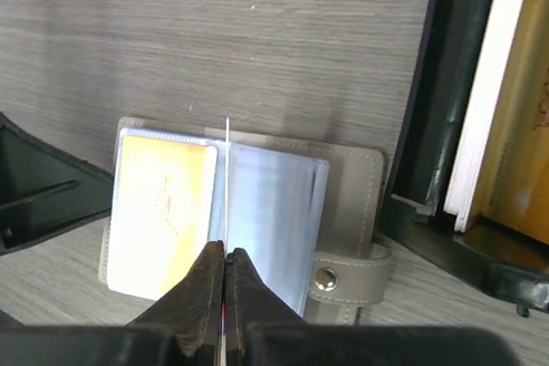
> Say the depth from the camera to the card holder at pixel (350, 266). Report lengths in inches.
The camera is 7.9 in from the card holder at pixel (350, 266).
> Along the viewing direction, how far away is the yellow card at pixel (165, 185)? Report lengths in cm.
Its depth is about 23.6 cm.
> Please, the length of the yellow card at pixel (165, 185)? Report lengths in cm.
8.8 cm, roughly.
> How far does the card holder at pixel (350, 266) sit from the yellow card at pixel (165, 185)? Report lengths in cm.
Around 10.4 cm.
